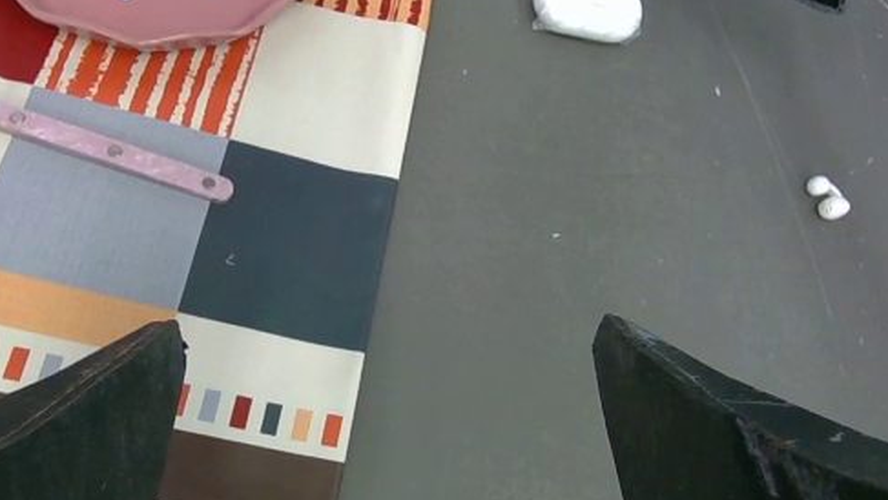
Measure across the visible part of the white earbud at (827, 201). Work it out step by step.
Real size ≈ 2.9 cm
Opposite edges: (809, 179), (841, 217)
Apparent size = √((841 - 809)² + (217 - 179)²) = 50 px
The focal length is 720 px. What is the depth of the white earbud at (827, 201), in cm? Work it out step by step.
Depth = focal length × real size / apparent size = 720 × 2.9 / 50 = 41.8 cm
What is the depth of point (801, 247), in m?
0.423
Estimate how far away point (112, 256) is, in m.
0.329
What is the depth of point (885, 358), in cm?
41.1
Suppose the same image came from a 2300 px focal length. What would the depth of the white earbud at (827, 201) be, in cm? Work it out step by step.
Depth = focal length × real size / apparent size = 2300 × 2.9 / 50 = 133.4 cm
